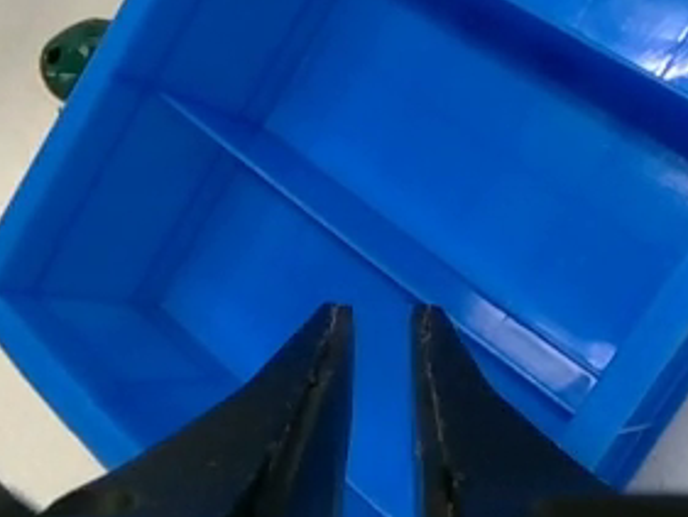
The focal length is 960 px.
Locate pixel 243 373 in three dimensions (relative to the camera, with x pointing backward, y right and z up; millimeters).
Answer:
(-361, -36, -42)

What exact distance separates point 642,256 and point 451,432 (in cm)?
21.1

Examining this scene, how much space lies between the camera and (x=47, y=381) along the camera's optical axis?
305 mm

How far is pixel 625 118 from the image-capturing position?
296 mm

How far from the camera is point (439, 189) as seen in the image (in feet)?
1.077

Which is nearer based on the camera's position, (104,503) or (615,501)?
(615,501)

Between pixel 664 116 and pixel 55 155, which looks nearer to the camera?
pixel 664 116

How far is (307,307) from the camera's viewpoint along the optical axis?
0.350 m

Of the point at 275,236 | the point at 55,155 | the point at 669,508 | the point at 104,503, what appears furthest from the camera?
the point at 275,236

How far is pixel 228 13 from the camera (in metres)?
0.320

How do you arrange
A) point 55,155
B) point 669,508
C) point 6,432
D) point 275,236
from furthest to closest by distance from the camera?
1. point 6,432
2. point 275,236
3. point 55,155
4. point 669,508

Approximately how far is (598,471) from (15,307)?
0.644 ft

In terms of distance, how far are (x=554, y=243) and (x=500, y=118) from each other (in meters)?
0.047

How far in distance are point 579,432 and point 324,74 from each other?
18.7 centimetres

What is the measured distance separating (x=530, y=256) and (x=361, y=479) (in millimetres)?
92

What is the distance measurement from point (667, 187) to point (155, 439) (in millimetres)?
172

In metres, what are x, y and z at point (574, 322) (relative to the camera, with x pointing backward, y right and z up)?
(-0.299, 0.073, -0.020)

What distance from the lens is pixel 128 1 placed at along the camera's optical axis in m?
0.302

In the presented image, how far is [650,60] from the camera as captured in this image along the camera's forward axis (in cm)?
29.5

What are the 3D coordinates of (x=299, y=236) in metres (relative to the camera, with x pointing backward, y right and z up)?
(-0.355, -0.015, 0.008)

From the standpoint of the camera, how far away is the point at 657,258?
0.287 m

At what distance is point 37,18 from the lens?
44.9 cm
